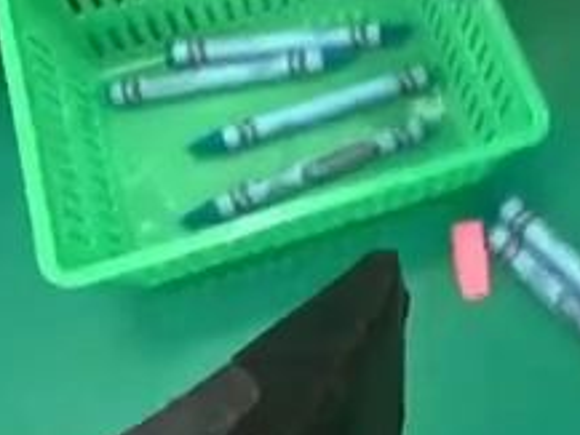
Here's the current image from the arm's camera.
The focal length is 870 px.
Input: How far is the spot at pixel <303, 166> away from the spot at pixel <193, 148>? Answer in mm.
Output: 40 mm.
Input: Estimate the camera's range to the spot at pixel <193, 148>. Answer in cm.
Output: 31.9 cm.
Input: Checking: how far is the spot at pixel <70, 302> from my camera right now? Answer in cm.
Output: 31.2 cm.
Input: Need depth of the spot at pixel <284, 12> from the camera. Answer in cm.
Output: 33.1 cm.
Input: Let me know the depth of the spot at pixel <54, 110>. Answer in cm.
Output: 29.0 cm.
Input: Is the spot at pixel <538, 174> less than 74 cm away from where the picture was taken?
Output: Yes.
